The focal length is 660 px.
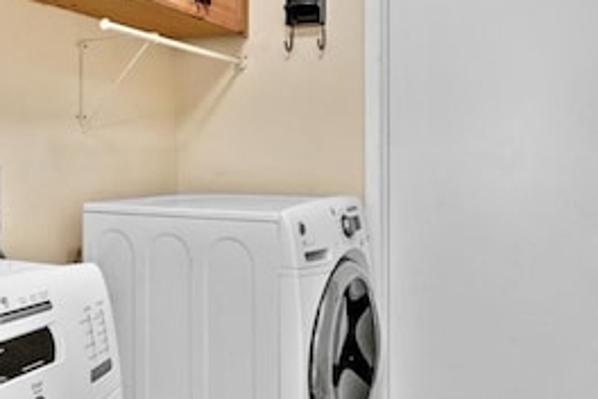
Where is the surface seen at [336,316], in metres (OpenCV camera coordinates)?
(0.08, 0.31, 1.81)

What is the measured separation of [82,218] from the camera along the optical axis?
192cm

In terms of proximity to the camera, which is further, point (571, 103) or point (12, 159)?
point (571, 103)

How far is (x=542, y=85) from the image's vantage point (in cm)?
226

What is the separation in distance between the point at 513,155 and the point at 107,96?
4.45 ft

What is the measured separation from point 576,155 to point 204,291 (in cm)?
128

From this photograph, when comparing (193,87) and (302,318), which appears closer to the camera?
(302,318)

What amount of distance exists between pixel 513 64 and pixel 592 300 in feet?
2.56

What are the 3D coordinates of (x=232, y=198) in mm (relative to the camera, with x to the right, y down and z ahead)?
(-237, -5, 2208)

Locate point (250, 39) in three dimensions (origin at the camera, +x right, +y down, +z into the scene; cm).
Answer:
(-20, -61, 250)

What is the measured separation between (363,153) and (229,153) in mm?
516

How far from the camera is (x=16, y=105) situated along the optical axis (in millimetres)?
1766

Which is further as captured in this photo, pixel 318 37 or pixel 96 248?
pixel 318 37

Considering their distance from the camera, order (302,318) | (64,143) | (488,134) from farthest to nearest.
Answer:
(488,134)
(64,143)
(302,318)

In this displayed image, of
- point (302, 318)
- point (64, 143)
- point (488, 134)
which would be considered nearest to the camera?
point (302, 318)

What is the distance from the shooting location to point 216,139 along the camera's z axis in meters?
2.56

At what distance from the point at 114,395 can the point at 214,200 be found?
1195 millimetres

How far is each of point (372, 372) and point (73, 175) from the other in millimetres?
1104

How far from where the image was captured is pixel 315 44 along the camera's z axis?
7.95 ft

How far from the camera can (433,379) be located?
2.42 metres

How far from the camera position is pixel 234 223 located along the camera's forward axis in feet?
5.47

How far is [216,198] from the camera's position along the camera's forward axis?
2.21 m

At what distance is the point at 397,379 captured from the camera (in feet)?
8.05
